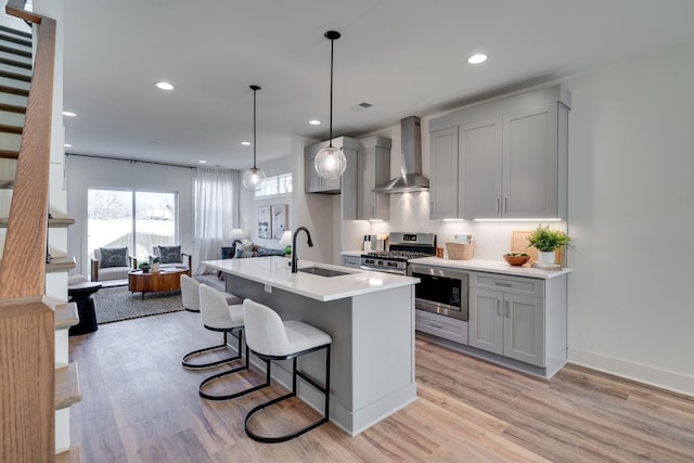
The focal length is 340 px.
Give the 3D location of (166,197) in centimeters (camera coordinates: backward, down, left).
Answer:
(-845, -83, 445)

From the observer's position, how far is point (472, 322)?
345cm

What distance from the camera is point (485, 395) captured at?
2719mm

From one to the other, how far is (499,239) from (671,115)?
1.74 m

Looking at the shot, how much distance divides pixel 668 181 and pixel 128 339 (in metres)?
5.54

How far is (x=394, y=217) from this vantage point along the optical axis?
5004mm

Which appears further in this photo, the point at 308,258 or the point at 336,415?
the point at 308,258

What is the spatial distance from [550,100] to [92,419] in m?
4.50

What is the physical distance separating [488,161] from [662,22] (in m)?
1.59

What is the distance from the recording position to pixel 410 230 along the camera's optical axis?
4.77 metres

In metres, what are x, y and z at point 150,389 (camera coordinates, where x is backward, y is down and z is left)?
(-2.80, 1.30, 1.61)

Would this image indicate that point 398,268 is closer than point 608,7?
No

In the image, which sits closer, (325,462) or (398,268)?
(325,462)

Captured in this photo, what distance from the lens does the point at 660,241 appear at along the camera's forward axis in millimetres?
2834

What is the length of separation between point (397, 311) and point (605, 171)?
7.72 feet

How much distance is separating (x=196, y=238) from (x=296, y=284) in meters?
7.21

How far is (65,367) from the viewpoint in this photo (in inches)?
59.3

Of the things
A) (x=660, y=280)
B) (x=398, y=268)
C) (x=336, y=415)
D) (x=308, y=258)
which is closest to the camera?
(x=336, y=415)

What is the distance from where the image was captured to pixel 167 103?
4090mm

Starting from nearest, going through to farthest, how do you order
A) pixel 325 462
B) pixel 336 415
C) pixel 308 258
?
pixel 325 462
pixel 336 415
pixel 308 258

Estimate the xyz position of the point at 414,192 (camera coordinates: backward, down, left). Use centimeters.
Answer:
(-472, -54, -93)

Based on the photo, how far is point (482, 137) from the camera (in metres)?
3.67

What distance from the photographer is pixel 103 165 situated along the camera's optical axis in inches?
296
